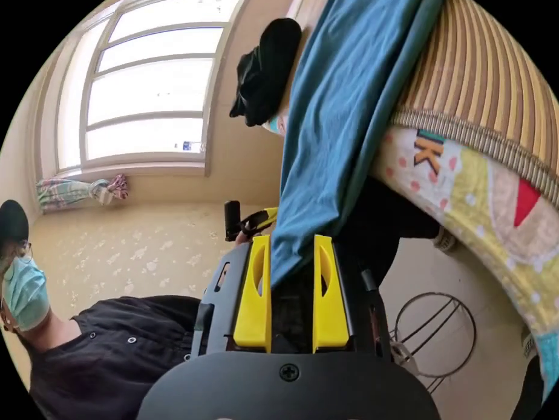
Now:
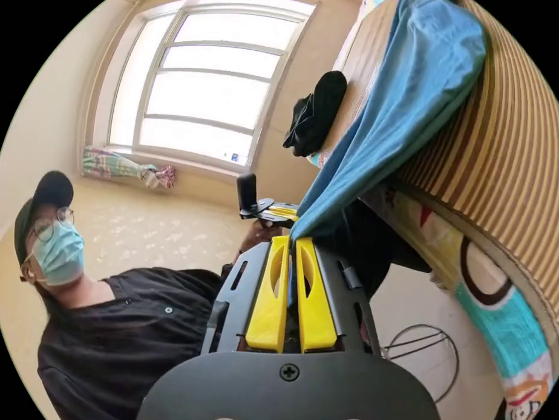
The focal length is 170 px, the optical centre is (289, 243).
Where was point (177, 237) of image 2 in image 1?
[142, 253]
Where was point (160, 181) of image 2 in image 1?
[113, 194]
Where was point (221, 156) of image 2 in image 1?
[171, 148]
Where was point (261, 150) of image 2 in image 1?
[213, 131]
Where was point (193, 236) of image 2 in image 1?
[158, 247]
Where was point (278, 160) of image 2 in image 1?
[234, 138]
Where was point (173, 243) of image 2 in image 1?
[139, 261]
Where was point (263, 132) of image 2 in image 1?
[212, 110]
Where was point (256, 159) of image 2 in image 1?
[210, 142]
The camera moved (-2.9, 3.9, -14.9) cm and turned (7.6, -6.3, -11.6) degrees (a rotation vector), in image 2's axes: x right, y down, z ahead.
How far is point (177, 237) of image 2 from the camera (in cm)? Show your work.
In image 1: (142, 253)
Lens distortion: too large to triangulate
Depth ≈ 108.2 cm
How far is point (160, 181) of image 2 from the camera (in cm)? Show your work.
In image 1: (113, 194)
Lens distortion: too large to triangulate
Depth ≈ 128.2 cm
